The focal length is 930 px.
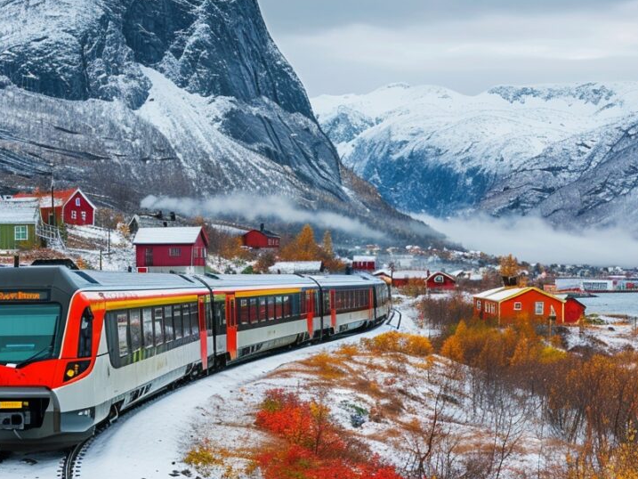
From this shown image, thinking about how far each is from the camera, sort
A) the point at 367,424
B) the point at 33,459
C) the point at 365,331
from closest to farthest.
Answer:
the point at 33,459 → the point at 367,424 → the point at 365,331

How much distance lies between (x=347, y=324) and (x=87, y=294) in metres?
39.6

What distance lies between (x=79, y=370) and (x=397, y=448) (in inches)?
478

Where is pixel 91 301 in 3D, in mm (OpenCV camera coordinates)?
(-4988, 1356, 20370)

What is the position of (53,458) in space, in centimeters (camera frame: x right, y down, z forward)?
(-561, 464, 1968)

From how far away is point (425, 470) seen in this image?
83.1ft

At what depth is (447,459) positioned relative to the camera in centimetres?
2529

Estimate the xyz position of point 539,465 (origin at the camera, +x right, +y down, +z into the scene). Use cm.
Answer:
(743, 760, 3162)

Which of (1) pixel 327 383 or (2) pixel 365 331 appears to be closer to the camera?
(1) pixel 327 383

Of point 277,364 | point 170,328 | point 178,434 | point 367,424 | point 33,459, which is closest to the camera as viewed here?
point 33,459

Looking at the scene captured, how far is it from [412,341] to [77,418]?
1759 inches

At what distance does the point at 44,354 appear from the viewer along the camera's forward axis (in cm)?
1931

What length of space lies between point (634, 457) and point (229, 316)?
1896cm

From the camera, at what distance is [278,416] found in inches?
1057

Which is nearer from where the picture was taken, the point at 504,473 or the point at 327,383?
the point at 504,473

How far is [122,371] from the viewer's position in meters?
22.8

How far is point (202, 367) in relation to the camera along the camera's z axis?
110 feet

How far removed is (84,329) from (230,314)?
17.1m

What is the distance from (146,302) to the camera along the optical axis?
25299mm

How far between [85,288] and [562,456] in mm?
21726

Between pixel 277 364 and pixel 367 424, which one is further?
pixel 277 364

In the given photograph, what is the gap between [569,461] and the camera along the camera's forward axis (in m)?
21.9

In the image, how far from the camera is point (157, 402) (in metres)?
27.8
